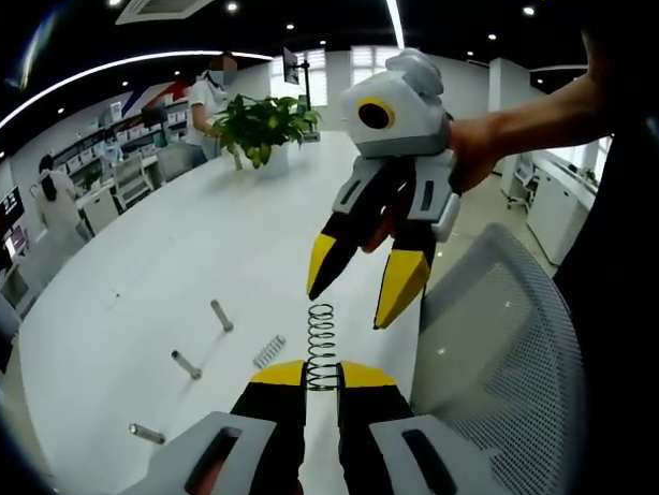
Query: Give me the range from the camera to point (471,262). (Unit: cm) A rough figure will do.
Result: Somewhere near 26 cm.
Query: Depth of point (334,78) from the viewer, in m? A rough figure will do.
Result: About 4.48 m.
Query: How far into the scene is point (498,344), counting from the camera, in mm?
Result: I'd say 185 mm.
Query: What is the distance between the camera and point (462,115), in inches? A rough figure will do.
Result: Maybe 149 in.
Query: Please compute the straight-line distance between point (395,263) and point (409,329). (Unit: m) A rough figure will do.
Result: roughly 0.20 m
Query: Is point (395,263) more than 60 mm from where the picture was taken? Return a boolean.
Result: true
